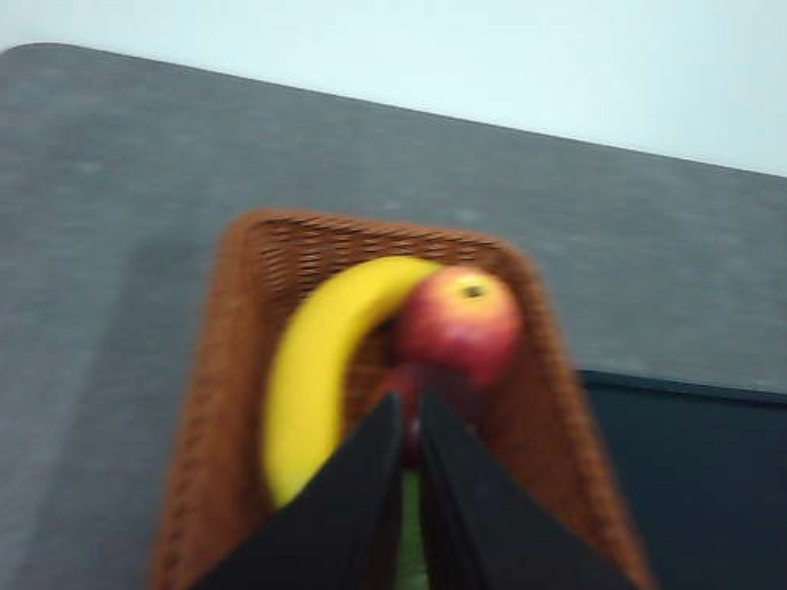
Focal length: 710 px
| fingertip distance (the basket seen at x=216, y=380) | 22.3 cm |
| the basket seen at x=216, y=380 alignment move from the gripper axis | 8.9 cm left / 10.3 cm down |
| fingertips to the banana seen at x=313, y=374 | 23.8 cm |
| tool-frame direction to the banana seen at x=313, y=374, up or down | down |
